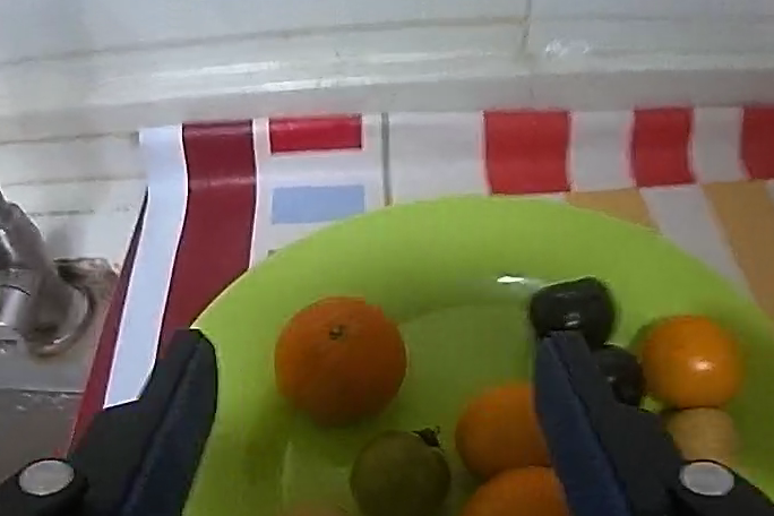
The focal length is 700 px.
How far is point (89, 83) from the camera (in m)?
0.30
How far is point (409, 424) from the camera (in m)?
0.21
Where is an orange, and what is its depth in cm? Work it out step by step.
Position in the image: (342, 361)
Edges: (294, 315), (385, 406)
Apparent size = sqrt((385 - 294)^2 + (406 - 315)^2) = 129 px
Physical size ≈ 4.0 cm
Depth = focal length * physical size / apparent size = 700 * 4.0 / 129 = 21.7 cm
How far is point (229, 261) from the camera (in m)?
0.28
